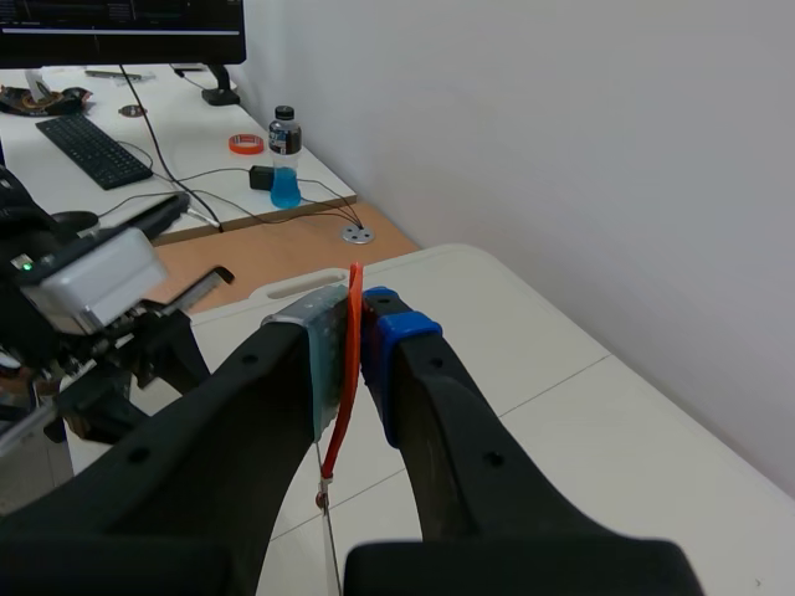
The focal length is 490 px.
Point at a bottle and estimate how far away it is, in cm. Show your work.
Location: (286, 130)
Edge pixels: (285, 106), (285, 207)
Apparent span = 207 − 106 = 101 px
Actual span ≈ 22.4 cm
Distance from the camera = focal length × actual span ÷ apparent span = 490 × 22.4 ÷ 101 = 108.7 cm
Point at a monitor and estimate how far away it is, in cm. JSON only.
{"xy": [42, 31], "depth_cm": 108.8}
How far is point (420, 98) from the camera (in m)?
0.923
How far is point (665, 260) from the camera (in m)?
0.629
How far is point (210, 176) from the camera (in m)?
1.175
